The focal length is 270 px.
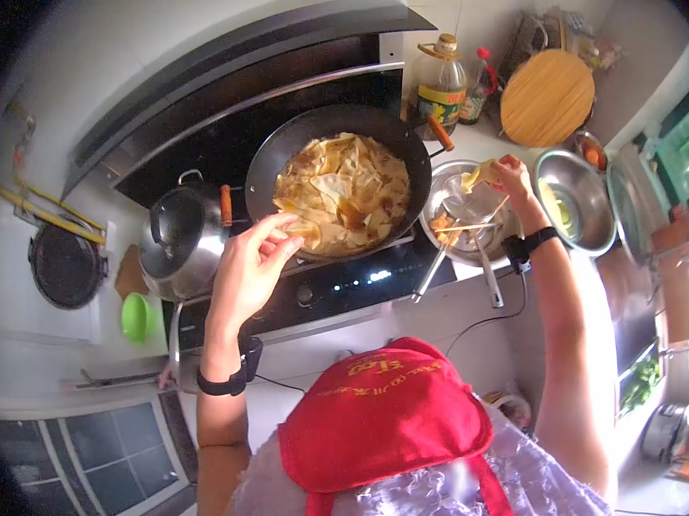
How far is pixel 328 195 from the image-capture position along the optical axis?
0.61 metres

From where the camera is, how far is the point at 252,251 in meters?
0.28

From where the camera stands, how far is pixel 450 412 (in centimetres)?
22.5

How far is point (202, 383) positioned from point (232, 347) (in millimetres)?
70

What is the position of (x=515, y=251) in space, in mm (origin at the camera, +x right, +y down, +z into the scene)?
(296, -14, 393)

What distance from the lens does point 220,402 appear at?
10.82 inches

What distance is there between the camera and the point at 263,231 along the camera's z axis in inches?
11.42

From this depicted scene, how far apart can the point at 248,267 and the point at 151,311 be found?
0.62 meters

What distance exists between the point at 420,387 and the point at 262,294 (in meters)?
0.22

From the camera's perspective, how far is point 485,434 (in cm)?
18.6

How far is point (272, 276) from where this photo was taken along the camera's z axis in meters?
0.29

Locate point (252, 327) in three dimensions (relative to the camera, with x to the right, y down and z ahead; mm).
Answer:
(-246, 181, 656)

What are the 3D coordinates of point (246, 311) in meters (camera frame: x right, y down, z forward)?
(-0.107, 0.057, 0.272)

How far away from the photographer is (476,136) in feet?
2.71

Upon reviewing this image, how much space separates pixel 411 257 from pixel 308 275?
0.27 m

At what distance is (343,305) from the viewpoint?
65.1 centimetres
